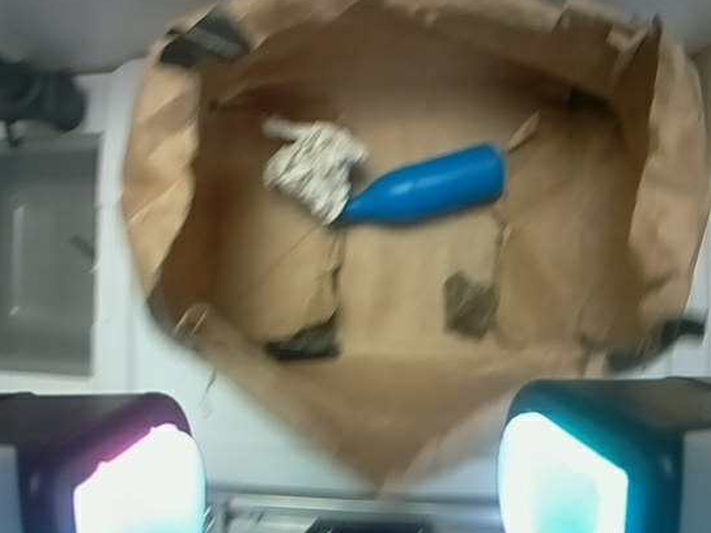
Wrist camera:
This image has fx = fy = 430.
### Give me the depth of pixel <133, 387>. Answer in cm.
approximately 28.8 cm

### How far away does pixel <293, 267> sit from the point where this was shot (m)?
approximately 0.281 m

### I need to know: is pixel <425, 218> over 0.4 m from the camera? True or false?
false

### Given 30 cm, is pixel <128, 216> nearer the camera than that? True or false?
true

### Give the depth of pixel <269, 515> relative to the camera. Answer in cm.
approximately 27.9 cm

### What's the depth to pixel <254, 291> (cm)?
approximately 28.2 cm

